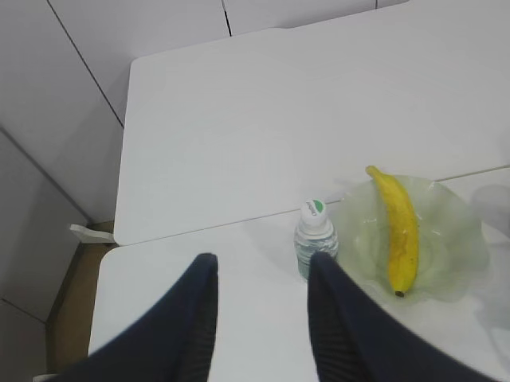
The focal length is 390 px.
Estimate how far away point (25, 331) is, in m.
1.245
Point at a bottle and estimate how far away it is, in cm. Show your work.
Location: (316, 237)
Endpoints: (294, 242), (337, 235)
Span in pixels = sqrt((337 - 294)^2 + (242 - 235)^2) = 44 px
Actual span: about 5.7 cm
Depth = focal length * actual span / span in pixels = 390 * 5.7 / 44 = 50.5 cm
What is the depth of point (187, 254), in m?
0.677
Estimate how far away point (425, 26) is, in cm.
97.5
